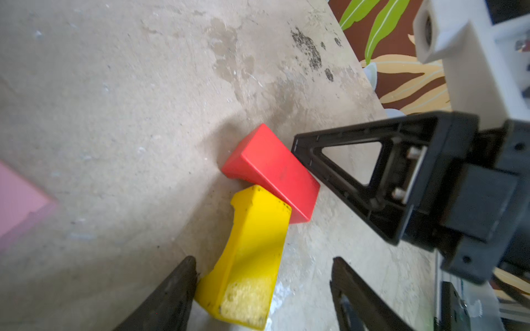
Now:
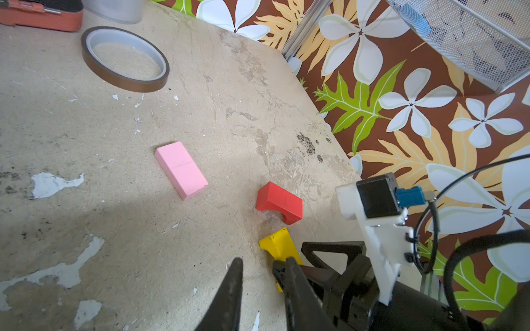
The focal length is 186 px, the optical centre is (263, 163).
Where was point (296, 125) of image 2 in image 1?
[289, 13]
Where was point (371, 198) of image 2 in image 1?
moved
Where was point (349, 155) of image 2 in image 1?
[361, 66]
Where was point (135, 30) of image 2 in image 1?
out of view
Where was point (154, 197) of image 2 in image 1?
out of view
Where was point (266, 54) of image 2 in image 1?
out of view
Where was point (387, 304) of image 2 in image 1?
moved
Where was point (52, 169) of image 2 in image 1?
out of view
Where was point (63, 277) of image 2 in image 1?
out of view
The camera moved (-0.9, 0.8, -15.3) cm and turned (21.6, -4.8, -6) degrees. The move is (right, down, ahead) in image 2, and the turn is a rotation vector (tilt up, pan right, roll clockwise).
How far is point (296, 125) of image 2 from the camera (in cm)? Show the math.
Match in image 1: (289, 13)
Lens distortion: small, but non-square pixels can throw off triangulation
Depth ≈ 43.5 cm
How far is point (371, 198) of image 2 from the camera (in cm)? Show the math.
Match in image 1: it moved, so can't triangulate
Depth ≈ 15.2 cm
